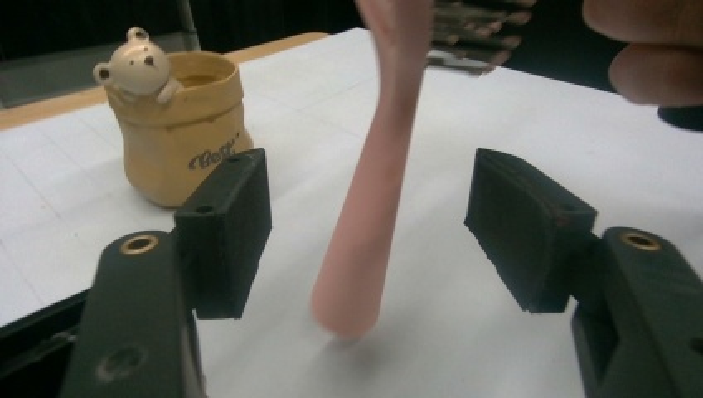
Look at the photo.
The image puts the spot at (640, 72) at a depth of 11 centimetres.
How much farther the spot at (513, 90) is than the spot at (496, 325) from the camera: 24 centimetres.
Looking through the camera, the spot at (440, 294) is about 19 centimetres away.
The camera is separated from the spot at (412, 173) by 28 centimetres.
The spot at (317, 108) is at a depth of 36 centimetres.
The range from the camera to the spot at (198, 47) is 156 centimetres.
